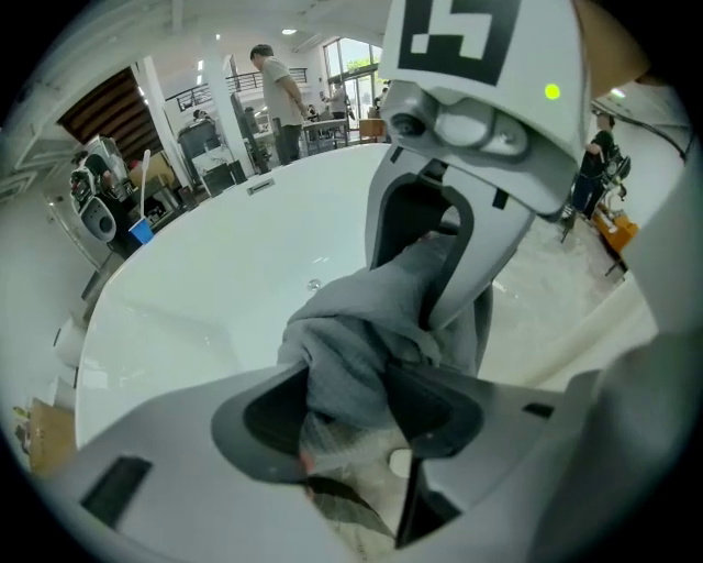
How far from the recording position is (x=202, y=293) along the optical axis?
1.690 ft

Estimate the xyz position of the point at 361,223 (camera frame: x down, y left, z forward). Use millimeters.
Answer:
(-304, -65, 848)

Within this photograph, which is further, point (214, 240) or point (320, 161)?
point (320, 161)

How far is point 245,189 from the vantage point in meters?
0.491

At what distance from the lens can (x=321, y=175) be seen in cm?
64.5

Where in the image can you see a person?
(279, 88)

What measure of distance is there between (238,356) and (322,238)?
24.89 inches

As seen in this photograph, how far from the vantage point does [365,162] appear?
2.414 ft

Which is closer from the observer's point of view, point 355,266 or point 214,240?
point 214,240

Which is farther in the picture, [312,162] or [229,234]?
[312,162]

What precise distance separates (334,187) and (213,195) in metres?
0.496

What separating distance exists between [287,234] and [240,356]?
0.537m

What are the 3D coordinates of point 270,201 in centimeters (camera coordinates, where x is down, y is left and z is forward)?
(-30.5, 30.2, 56.5)

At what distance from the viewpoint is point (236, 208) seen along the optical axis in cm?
49.6

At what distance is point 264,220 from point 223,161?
1875 mm

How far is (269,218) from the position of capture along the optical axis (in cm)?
58.8

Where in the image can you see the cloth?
[361,320]

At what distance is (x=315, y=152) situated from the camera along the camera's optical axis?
2.525 m

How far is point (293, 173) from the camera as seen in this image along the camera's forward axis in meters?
0.575
